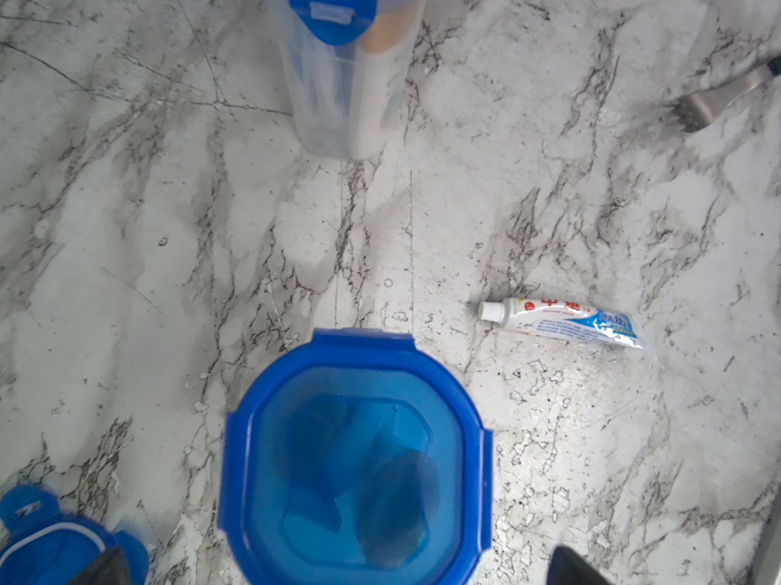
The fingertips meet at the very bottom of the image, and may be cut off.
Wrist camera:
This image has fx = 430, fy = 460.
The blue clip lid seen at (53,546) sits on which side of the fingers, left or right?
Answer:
Left.
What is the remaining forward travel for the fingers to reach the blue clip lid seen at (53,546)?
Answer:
0.110 metres.
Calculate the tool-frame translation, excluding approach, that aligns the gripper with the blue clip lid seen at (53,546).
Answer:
Left: 0.162 metres, down: 0.137 metres.
